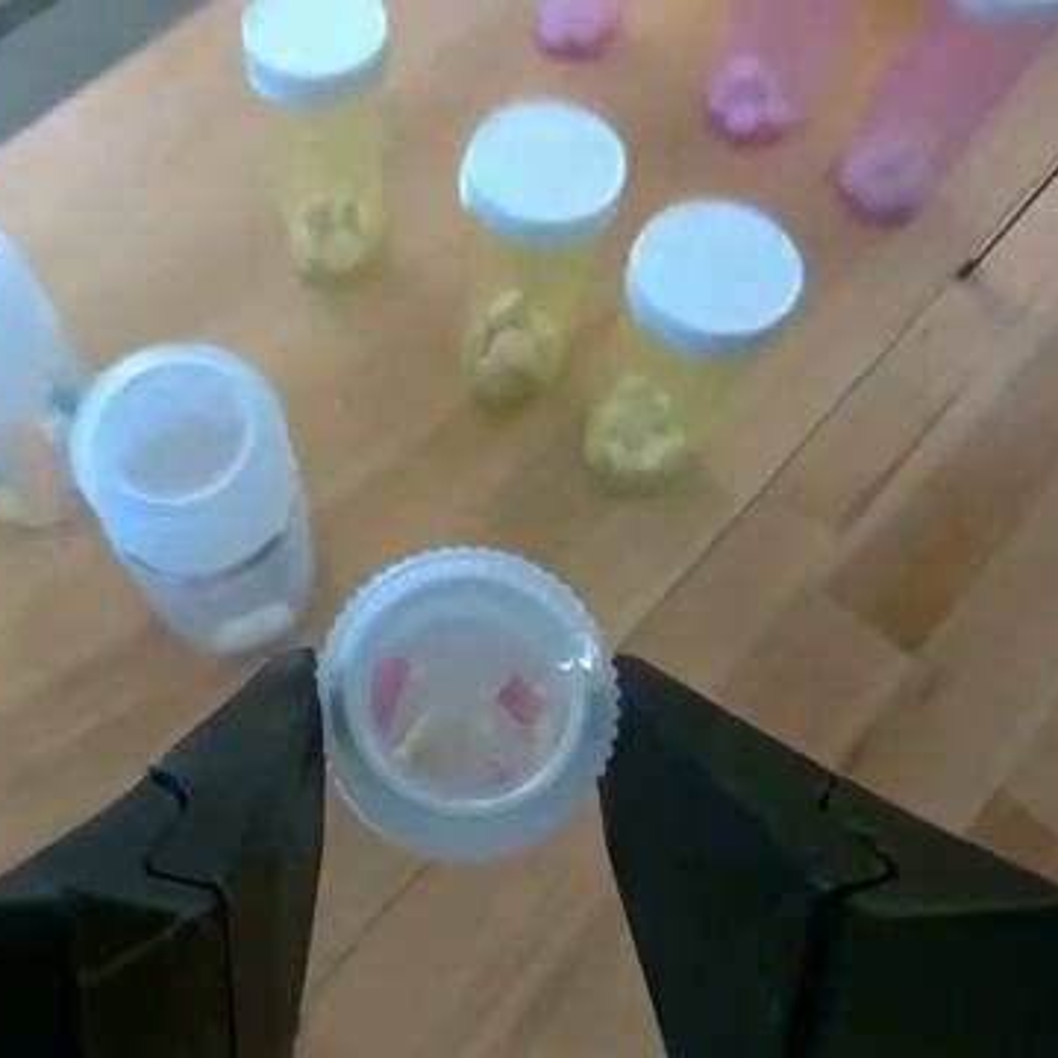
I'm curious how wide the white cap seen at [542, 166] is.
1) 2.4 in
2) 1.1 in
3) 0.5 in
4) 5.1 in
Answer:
2) 1.1 in
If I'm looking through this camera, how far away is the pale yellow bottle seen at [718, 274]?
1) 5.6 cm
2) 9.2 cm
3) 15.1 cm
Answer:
3) 15.1 cm
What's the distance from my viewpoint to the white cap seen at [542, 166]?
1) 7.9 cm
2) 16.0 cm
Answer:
2) 16.0 cm
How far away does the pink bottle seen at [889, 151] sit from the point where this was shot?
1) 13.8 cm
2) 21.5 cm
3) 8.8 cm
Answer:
2) 21.5 cm
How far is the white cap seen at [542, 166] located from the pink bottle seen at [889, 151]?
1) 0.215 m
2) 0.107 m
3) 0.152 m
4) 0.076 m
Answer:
2) 0.107 m
